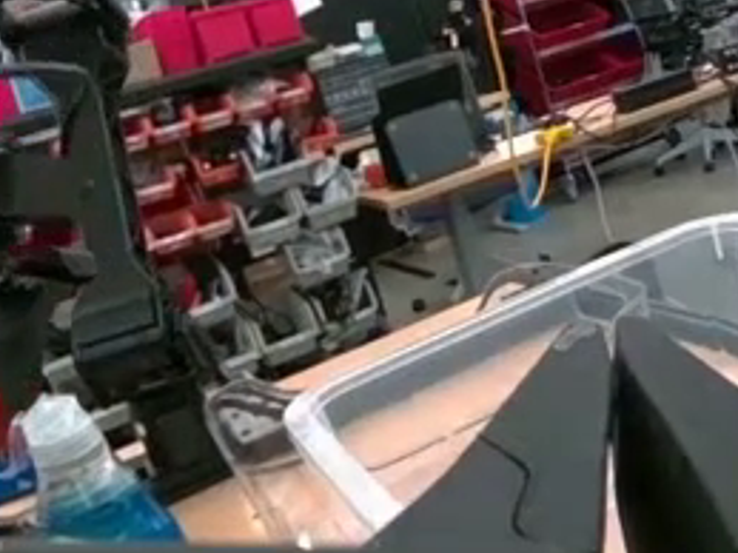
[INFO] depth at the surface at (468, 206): 2.95 m
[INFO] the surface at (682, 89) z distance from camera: 2.70 m
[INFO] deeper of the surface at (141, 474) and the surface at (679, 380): the surface at (141, 474)
